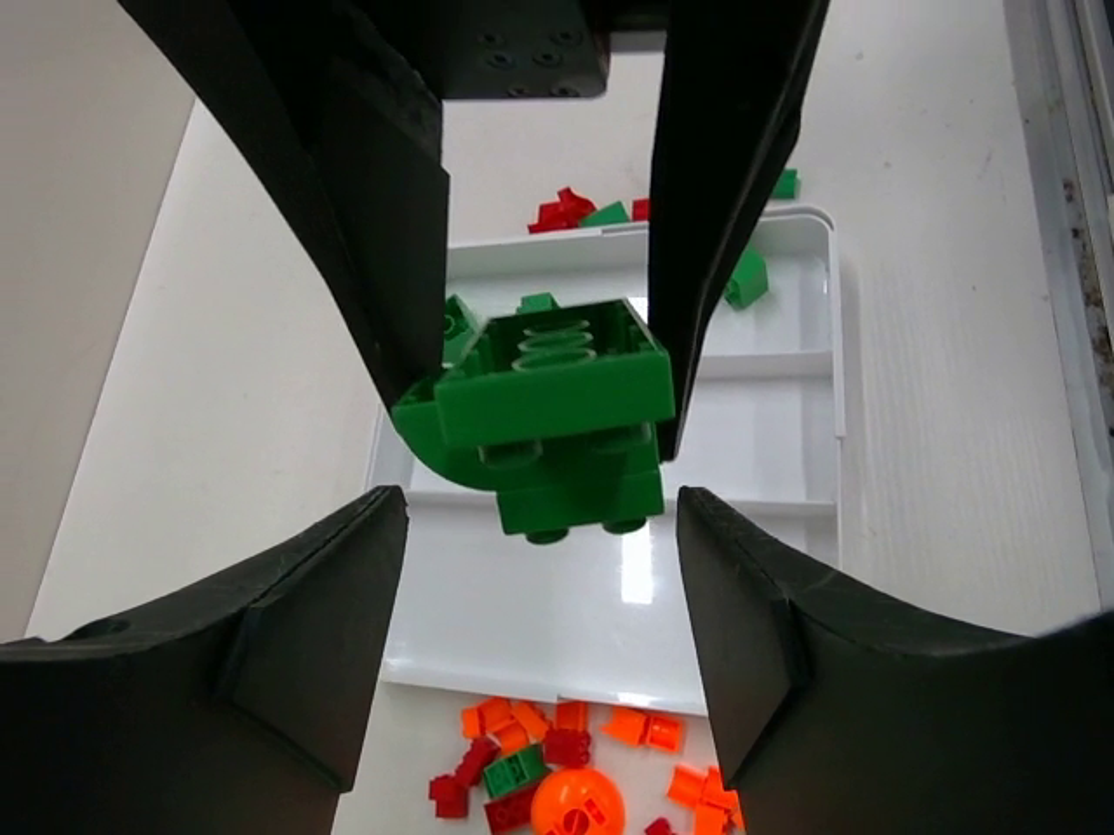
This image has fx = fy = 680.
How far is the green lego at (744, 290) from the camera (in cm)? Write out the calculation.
Actual size ≈ 3.4 cm
Edge pixels: (734, 308), (763, 258)
Size in the image = √((763 − 734)² + (308 − 258)²) = 58 px
Distance = focal length × actual size ÷ size in the image = 680 × 3.4 ÷ 58 = 39.9 cm
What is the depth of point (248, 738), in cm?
7.9
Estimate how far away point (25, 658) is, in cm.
4.8
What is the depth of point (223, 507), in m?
0.49
